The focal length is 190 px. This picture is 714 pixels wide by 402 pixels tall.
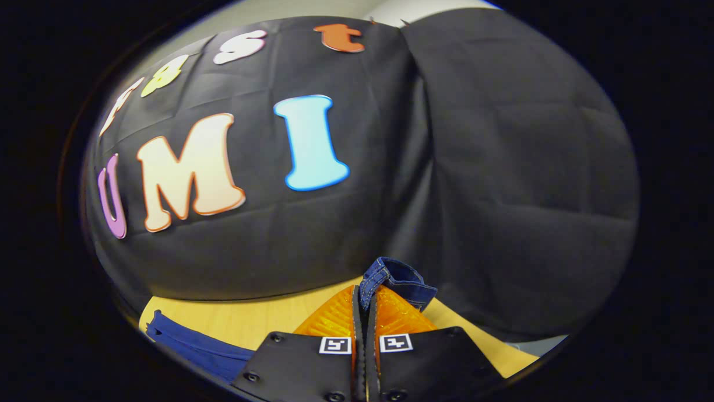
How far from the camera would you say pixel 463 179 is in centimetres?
51.3

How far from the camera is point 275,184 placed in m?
0.383

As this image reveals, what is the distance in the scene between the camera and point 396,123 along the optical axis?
0.465 m

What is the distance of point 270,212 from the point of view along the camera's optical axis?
0.385 m

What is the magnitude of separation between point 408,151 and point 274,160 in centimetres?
34.9

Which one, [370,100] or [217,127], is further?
[370,100]

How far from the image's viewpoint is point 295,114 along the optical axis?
37.4 centimetres

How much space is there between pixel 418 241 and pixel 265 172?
1.623 ft

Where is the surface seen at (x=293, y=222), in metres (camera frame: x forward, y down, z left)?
(0.407, 0.054, 0.145)

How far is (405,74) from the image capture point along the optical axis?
18.20 inches

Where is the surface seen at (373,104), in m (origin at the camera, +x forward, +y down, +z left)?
(0.438, -0.294, -0.043)

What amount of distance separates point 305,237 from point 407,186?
305 millimetres

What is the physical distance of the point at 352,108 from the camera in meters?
0.422

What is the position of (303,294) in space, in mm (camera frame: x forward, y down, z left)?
(487, 323, 166)

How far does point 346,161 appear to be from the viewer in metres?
0.434

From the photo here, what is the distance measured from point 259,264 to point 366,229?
295 mm

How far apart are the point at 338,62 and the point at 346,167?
1.205ft

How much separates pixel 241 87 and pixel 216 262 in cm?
49.8

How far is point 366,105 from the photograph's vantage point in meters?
0.432
